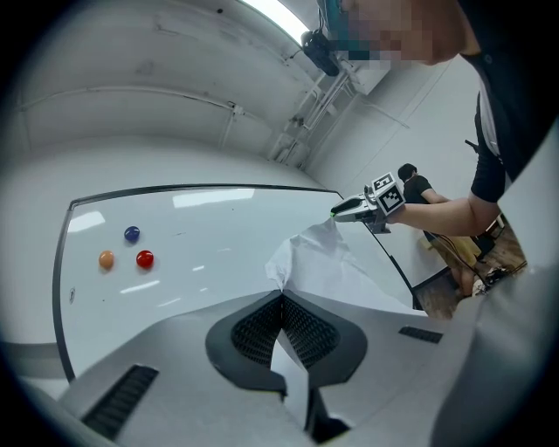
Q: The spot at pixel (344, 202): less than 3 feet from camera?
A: Yep
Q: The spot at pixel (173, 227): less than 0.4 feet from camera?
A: Nope
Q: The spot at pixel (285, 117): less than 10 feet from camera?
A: Yep
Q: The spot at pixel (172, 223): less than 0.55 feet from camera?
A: Nope
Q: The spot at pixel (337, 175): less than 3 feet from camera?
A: Nope
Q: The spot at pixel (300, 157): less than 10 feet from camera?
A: Yep
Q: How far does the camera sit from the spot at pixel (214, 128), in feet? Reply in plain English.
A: The spot at pixel (214, 128) lies at roughly 4.0 feet from the camera.
